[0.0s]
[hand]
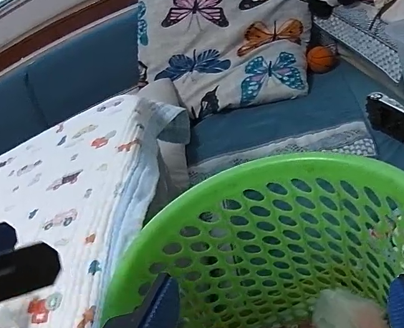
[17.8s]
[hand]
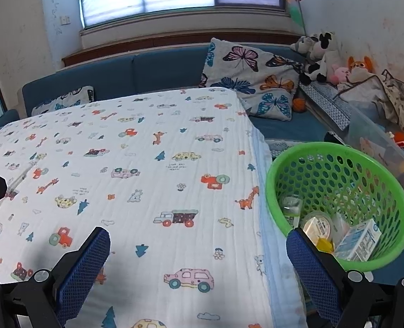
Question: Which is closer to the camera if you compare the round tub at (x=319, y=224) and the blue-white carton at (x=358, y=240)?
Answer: The blue-white carton.

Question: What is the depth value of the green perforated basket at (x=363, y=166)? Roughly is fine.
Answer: ~35cm.

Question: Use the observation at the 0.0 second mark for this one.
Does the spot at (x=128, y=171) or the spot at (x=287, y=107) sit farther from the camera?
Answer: The spot at (x=287, y=107).

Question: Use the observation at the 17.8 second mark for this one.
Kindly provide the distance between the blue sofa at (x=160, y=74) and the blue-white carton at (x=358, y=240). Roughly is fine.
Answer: ~136cm.

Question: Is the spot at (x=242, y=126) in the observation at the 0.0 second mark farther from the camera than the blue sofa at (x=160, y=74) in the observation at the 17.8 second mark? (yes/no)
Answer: No.

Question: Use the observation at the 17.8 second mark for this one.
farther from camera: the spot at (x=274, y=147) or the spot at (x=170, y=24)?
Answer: The spot at (x=170, y=24).

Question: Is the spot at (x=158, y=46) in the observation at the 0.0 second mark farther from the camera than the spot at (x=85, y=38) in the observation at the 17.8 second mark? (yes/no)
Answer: No.

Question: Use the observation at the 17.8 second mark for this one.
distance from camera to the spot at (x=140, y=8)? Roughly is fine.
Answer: ~167cm.

